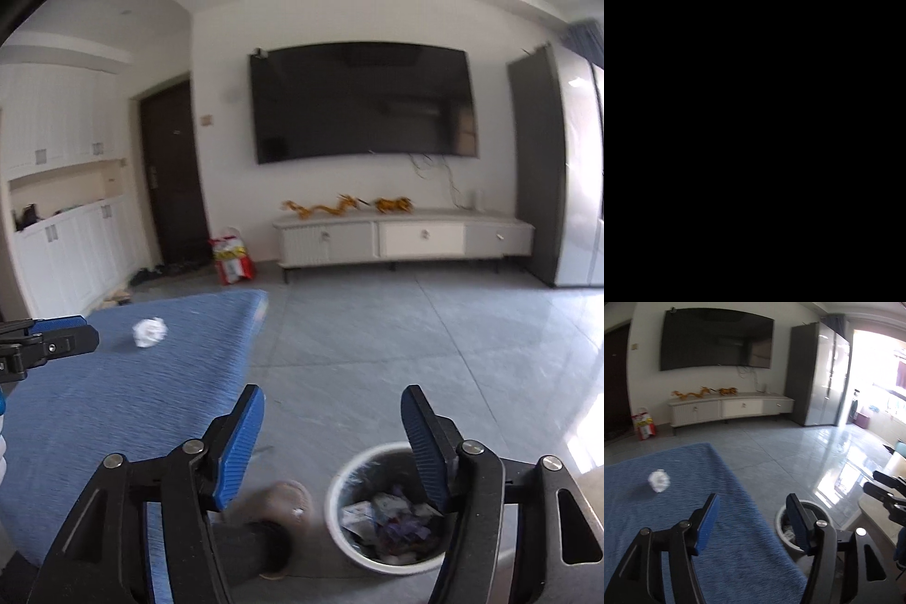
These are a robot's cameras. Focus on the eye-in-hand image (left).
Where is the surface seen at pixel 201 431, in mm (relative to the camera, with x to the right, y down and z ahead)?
(-115, 142, 283)

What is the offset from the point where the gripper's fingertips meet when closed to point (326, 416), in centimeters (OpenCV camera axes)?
(6.1, 31.7, 72.7)

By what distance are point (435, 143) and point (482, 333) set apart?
52.67 inches

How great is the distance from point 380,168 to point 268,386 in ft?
5.174

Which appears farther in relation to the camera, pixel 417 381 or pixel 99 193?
pixel 99 193

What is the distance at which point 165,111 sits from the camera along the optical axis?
7.389ft

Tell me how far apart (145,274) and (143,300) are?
652 millimetres

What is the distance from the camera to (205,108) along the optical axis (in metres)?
1.725

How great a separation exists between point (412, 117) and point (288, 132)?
84.0 centimetres

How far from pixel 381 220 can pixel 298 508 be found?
1570 mm

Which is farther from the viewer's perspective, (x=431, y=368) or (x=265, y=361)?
(x=265, y=361)

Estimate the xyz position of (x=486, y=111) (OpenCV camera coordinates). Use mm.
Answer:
(1289, -1442, 1432)

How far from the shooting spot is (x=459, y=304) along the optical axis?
53.63 inches

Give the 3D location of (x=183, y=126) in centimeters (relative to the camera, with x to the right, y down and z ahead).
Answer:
(-123.9, -176.4, 232.7)

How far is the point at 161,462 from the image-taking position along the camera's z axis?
64mm

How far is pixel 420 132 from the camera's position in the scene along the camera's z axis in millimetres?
1576

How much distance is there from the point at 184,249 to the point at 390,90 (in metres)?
2.458

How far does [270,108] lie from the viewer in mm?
1622

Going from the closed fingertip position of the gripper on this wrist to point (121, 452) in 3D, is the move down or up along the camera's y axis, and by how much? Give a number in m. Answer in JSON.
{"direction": "down", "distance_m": 0.130}

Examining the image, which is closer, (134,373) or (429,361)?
(134,373)

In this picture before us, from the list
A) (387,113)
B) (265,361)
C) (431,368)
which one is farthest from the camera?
(387,113)

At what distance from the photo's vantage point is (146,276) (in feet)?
8.633

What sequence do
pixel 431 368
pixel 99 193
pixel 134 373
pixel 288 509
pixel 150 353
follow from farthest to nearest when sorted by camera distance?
pixel 99 193
pixel 431 368
pixel 288 509
pixel 150 353
pixel 134 373

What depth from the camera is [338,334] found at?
1.276 meters

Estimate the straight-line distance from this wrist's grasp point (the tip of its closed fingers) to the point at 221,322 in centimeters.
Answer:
41.2

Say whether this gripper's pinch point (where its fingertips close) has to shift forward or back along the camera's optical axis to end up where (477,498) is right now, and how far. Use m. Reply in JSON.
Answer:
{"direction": "back", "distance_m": 0.082}

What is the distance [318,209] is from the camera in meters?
1.906
